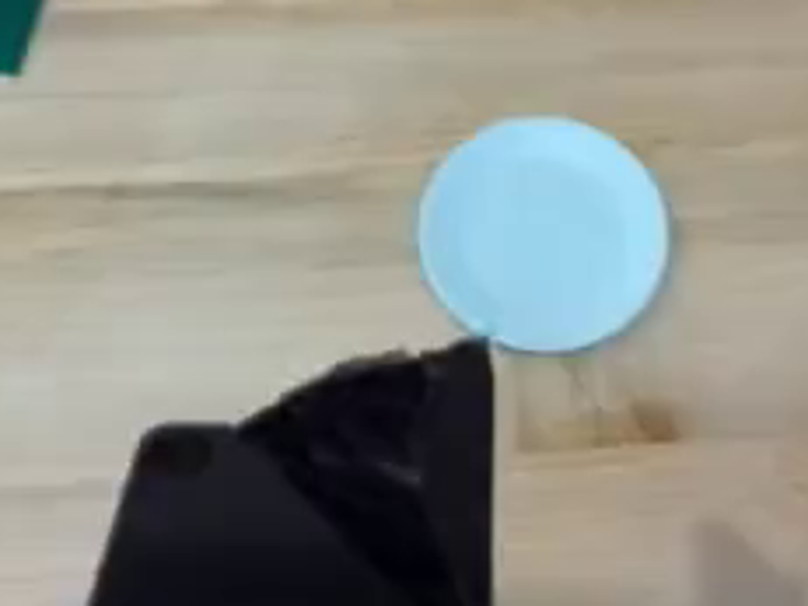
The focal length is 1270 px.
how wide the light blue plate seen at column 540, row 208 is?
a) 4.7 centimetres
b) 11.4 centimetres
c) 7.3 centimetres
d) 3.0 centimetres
b) 11.4 centimetres
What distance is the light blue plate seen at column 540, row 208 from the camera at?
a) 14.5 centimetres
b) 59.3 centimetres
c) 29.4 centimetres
b) 59.3 centimetres
